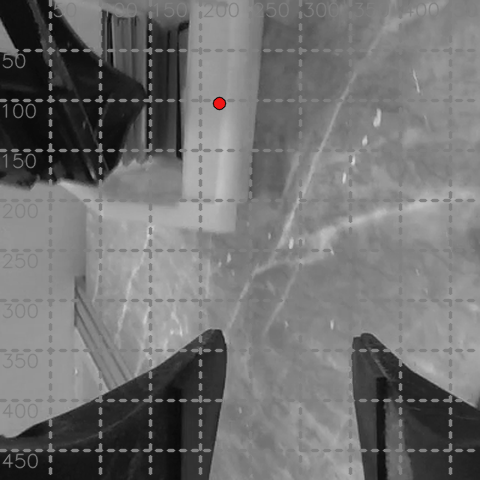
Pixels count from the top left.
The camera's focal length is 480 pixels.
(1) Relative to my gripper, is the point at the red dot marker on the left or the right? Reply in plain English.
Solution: The point at the red dot marker is positioned to the gripper's left.
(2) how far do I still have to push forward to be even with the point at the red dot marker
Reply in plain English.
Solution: The point at the red dot marker lies ahead of the gripper tips, along the gripper axis, by 5.0in.
